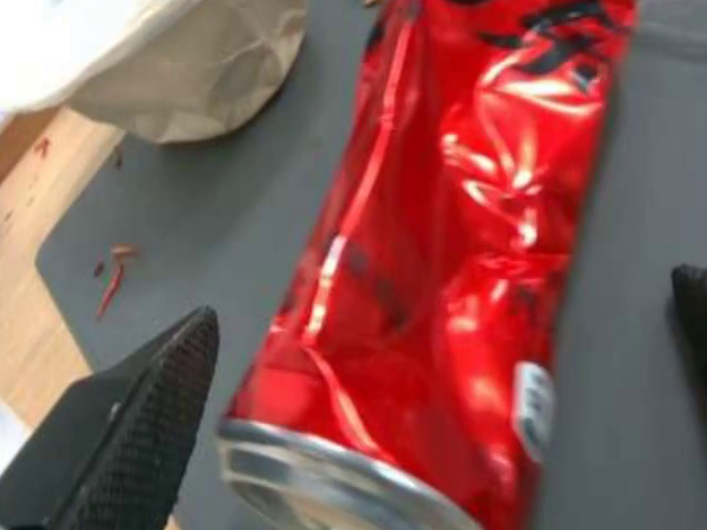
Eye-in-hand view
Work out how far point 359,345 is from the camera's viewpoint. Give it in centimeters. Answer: That's 10.9 centimeters.
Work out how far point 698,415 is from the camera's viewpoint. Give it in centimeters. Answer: That's 11.3 centimeters.
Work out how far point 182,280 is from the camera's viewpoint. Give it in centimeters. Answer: That's 26.4 centimeters.
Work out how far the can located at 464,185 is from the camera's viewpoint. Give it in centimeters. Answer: That's 12.6 centimeters.
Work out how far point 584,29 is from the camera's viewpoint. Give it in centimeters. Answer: That's 13.5 centimeters.
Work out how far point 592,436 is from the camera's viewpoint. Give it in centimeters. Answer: That's 12.4 centimeters.
